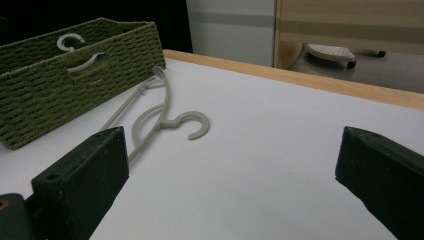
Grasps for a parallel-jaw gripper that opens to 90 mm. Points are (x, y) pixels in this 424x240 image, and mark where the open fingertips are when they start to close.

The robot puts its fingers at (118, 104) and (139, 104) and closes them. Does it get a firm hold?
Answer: Yes

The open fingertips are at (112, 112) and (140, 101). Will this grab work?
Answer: Yes

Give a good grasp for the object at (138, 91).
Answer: [[123, 99], [143, 99]]

